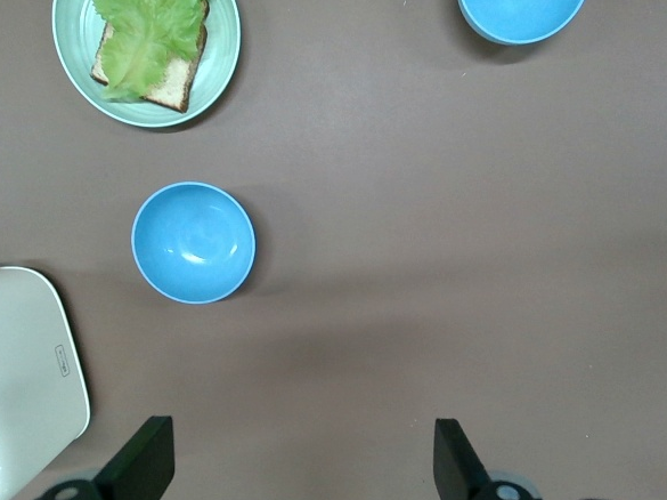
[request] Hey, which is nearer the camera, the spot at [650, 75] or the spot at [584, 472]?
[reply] spot at [650, 75]
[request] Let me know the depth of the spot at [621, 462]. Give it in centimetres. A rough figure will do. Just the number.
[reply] 58
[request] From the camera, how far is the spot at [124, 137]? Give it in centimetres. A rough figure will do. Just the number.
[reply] 52
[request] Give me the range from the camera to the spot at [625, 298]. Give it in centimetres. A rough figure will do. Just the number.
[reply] 55
